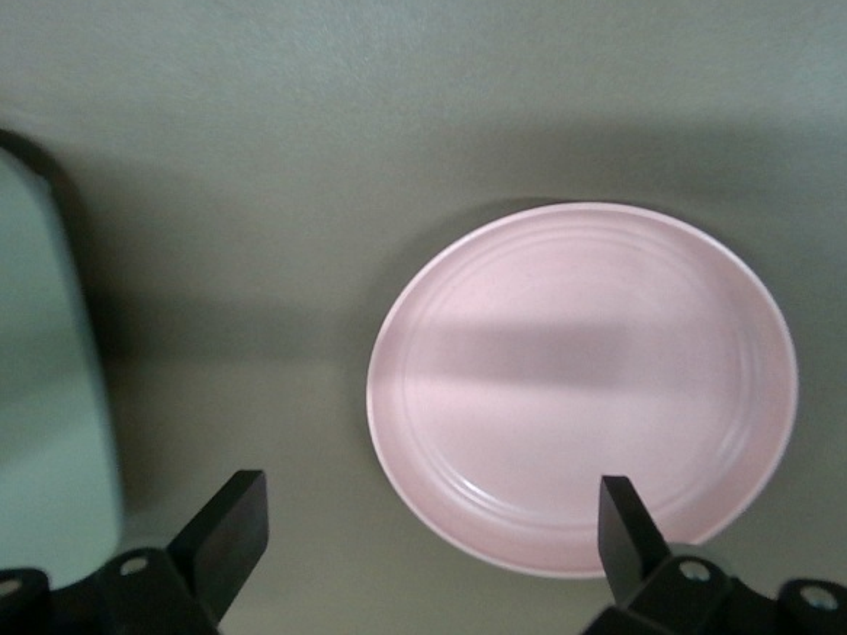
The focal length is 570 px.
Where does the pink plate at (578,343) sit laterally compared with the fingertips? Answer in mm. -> right by 64
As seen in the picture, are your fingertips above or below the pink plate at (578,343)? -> below
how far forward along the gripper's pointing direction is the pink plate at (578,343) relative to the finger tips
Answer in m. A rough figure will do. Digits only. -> 0.12
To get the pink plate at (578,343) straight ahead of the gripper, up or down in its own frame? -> up
